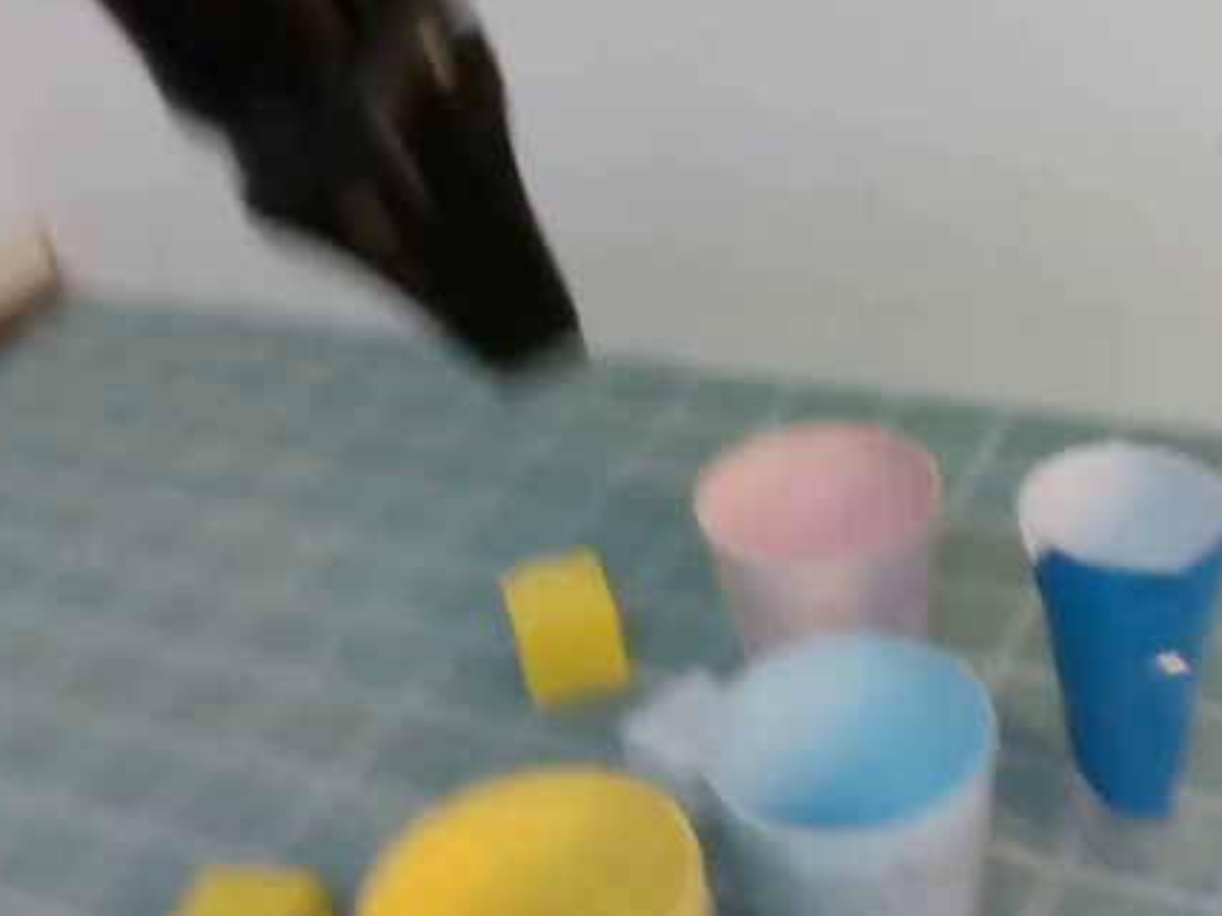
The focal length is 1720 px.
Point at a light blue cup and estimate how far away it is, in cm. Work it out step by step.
Location: (857, 742)
Edges: (718, 806), (986, 838)
Size in pixels = √((986 - 718)² + (838 - 806)²) = 270 px
Physical size ≈ 6.6 cm
Distance = focal length · physical size / size in pixels = 1720 · 6.6 / 270 = 42.0 cm
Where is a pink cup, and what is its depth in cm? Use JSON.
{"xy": [819, 513], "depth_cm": 54.7}
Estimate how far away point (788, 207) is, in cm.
68.0
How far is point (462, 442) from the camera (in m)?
0.712
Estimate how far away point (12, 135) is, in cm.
84.9
